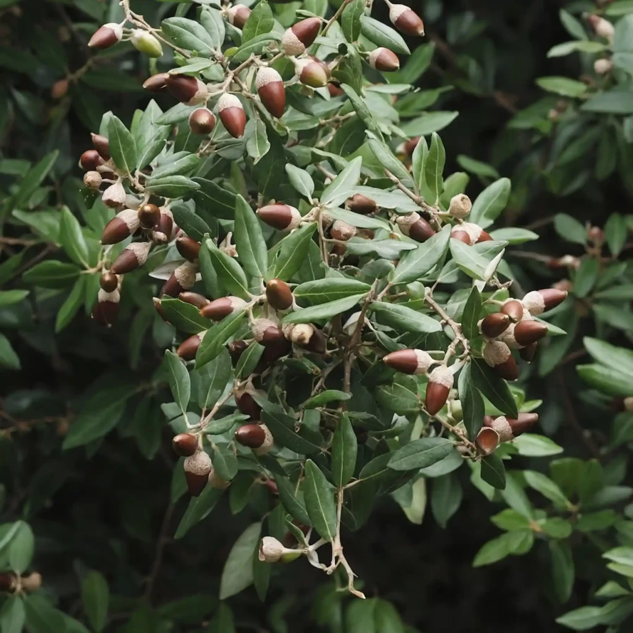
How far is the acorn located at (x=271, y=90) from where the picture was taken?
about 0.571 meters
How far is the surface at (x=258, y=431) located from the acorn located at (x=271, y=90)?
about 0.153 meters
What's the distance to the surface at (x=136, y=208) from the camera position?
about 0.586 meters
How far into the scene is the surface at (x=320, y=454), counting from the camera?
about 0.596 meters
